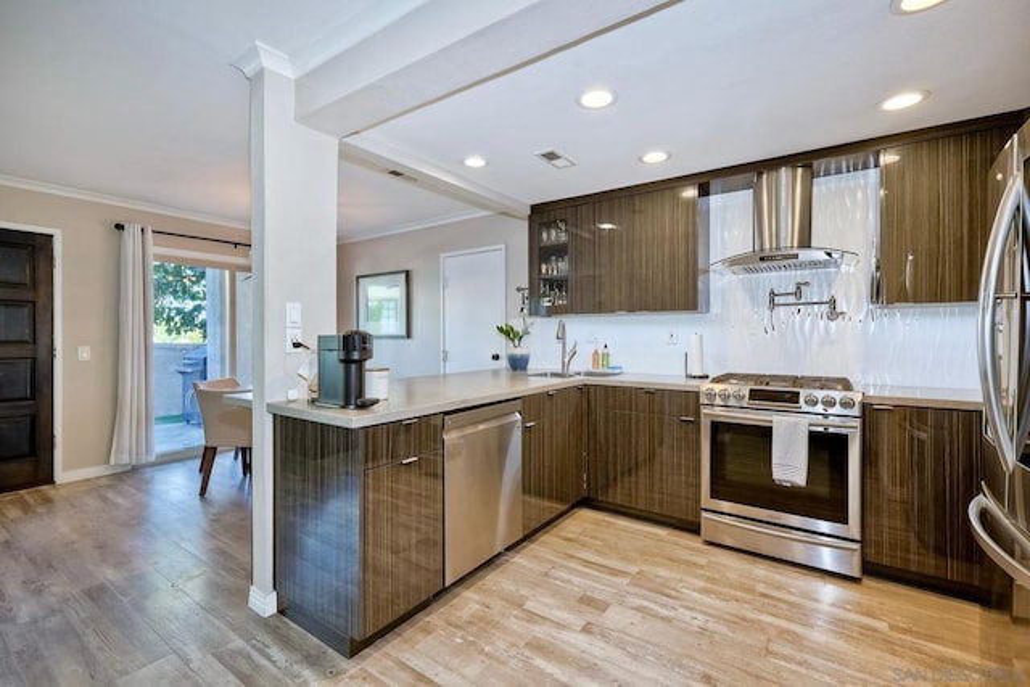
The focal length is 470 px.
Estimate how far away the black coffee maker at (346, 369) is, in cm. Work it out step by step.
Opposite edges: (348, 330), (348, 408)
Physical size ≈ 32.2 cm
Size in pixels = 408 - 330 = 78 px
Depth = focal length · physical size / size in pixels = 470 · 32.2 / 78 = 194.0 cm
